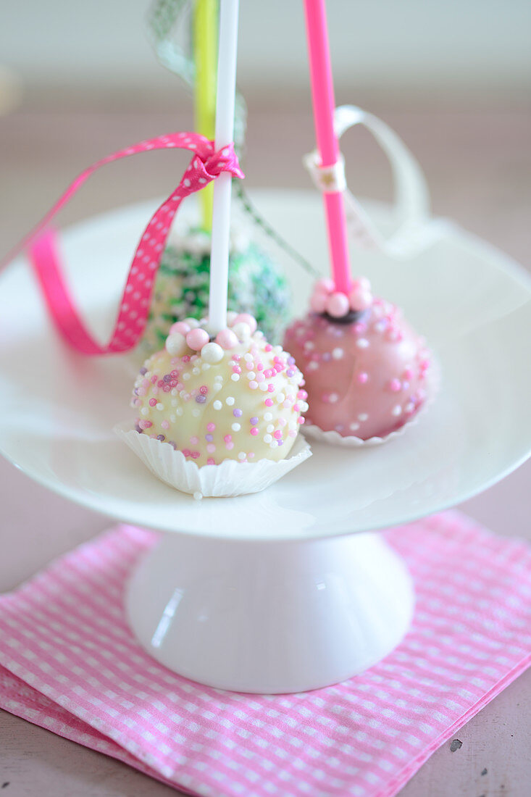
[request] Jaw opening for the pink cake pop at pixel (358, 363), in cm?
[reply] About 4 cm across.
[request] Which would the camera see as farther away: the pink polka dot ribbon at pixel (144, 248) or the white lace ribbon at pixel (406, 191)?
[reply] Looks like the white lace ribbon.
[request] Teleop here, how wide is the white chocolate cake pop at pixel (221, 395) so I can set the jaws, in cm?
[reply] 4 cm or so.
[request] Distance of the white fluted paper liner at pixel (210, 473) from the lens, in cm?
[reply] Depth: 31 cm.
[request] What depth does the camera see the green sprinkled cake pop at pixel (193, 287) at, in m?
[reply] Approximately 0.35 m.
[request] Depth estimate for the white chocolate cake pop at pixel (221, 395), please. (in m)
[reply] Somewhere near 0.31 m.
